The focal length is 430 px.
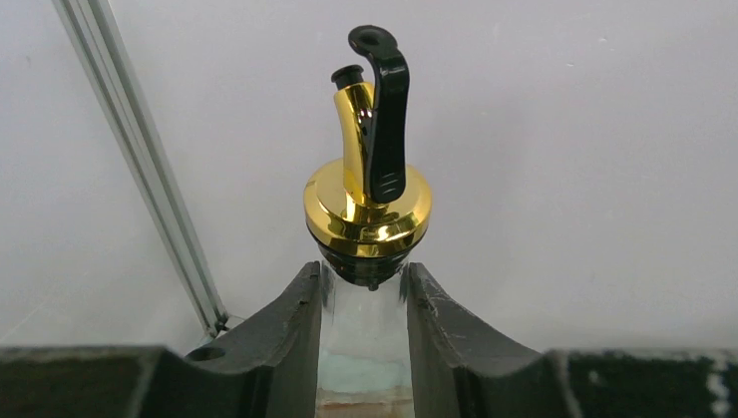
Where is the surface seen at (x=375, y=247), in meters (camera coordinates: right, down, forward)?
(0.002, 0.010, 0.105)

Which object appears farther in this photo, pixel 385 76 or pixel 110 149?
pixel 110 149

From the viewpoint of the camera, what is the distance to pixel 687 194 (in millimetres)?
332

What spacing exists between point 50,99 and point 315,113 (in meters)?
0.241

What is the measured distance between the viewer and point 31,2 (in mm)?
363

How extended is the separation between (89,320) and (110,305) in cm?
2.9

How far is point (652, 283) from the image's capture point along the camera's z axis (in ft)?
1.298

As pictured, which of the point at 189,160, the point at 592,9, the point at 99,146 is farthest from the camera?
the point at 189,160

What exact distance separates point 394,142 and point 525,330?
0.466 metres

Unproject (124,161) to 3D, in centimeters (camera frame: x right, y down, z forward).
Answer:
(-27.5, -5.4, 48.3)

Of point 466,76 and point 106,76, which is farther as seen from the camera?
point 106,76

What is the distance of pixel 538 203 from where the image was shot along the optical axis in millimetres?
382

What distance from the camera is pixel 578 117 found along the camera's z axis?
324 millimetres

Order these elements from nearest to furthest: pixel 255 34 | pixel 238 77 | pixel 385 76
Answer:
pixel 385 76 < pixel 255 34 < pixel 238 77

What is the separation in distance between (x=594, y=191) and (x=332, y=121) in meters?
0.236

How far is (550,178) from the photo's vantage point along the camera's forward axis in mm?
363

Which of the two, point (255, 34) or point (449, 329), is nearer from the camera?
point (449, 329)

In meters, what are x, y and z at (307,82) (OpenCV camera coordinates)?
(-0.054, -0.111, 0.381)

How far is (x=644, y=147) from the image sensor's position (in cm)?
32.2

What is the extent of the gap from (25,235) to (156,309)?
22.3cm

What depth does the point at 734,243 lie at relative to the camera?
345 mm

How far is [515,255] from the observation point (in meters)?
0.429

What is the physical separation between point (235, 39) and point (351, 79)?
12.88 inches
